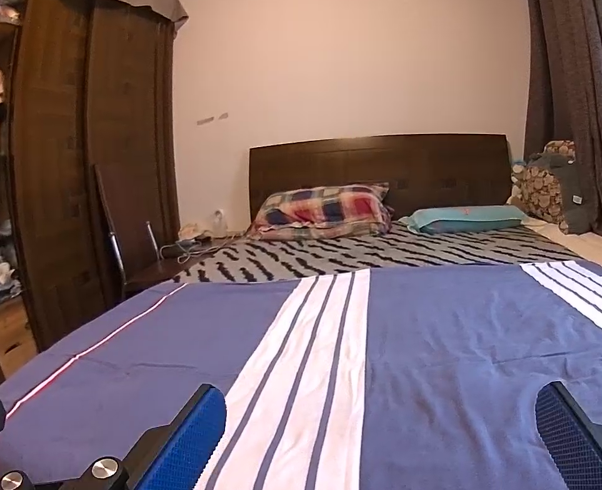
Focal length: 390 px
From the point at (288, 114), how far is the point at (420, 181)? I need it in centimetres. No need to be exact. 87 cm
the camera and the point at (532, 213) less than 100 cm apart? no
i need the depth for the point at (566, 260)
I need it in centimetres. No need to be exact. 102 cm
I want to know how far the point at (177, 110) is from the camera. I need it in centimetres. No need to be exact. 238 cm
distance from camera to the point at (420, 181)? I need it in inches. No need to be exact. 80 in
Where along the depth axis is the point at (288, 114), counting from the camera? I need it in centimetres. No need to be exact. 221 cm
